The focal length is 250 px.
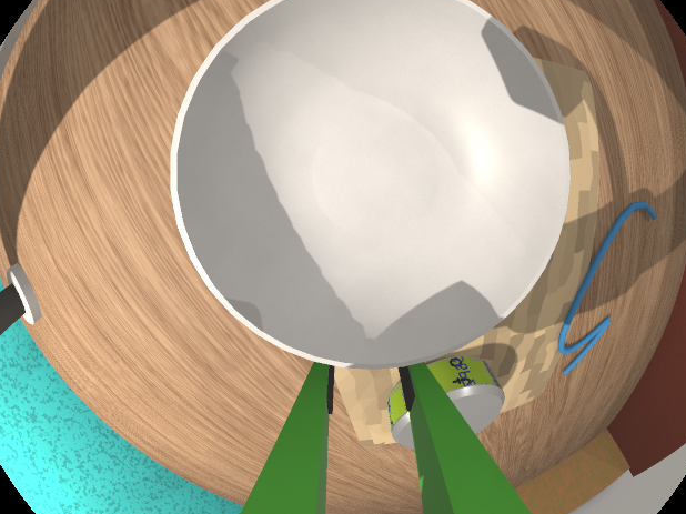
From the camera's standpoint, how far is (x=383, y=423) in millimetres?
185

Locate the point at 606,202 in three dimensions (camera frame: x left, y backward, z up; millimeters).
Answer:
(-194, -108, 40)

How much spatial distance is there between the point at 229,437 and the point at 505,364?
0.944 ft

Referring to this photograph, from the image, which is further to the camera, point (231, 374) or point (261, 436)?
point (261, 436)

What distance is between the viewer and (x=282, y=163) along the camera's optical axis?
101mm

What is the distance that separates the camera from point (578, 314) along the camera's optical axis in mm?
147

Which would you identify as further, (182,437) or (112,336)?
(182,437)

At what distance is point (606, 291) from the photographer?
0.139m

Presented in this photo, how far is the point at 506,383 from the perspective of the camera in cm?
17.2

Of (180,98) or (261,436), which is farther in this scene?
(261,436)

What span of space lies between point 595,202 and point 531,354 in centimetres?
13.1

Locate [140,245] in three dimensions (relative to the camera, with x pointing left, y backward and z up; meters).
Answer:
(0.128, -0.123, 0.007)

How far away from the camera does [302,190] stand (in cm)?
10.7

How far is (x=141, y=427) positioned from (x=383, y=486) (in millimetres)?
396

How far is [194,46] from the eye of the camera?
80 mm

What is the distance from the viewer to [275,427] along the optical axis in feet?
0.634

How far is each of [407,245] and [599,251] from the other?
0.534ft
